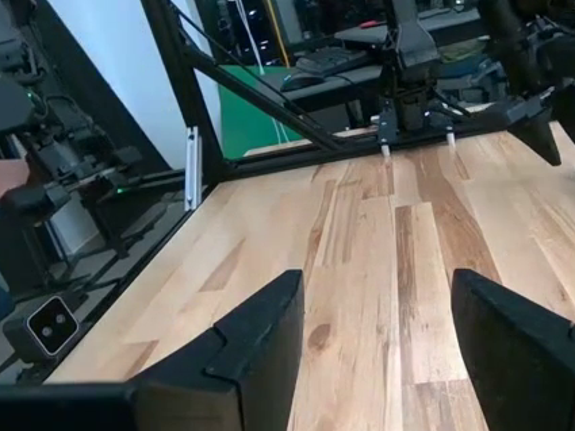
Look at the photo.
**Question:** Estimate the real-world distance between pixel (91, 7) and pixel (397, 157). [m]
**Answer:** About 2.980 m.

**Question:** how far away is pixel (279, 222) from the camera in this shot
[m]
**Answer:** About 0.587 m.

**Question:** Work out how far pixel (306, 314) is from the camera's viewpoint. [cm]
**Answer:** About 39.0 cm.

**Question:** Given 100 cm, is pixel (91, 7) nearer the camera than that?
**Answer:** Nope.

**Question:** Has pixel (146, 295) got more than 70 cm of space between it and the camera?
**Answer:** Nope.

